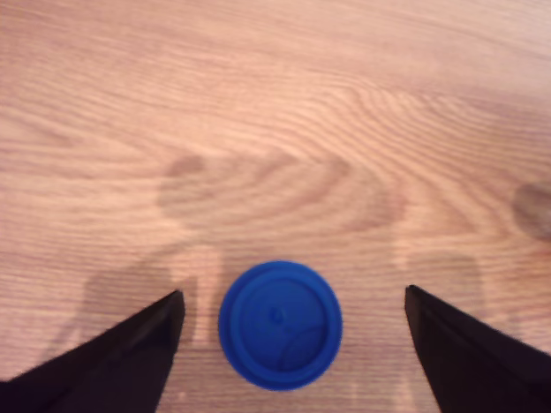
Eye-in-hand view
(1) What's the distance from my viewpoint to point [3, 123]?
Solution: Its depth is about 15.3 cm.
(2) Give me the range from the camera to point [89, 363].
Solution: 8.7 cm.
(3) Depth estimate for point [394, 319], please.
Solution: I'd say 15.1 cm.
